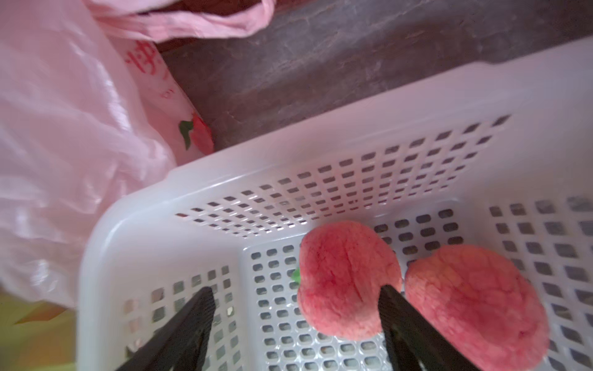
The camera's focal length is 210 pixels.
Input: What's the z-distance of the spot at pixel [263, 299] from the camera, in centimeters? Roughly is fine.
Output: Maybe 18 cm.
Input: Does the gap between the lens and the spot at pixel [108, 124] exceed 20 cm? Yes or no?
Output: No.
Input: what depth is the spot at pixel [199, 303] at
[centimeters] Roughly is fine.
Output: It's 8 cm away.
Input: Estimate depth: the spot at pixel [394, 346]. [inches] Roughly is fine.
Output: It's about 3 in away.
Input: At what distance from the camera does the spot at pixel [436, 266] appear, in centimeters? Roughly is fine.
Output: 12 cm or so.
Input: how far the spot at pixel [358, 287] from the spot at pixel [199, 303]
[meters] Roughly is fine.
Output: I get 0.08 m.
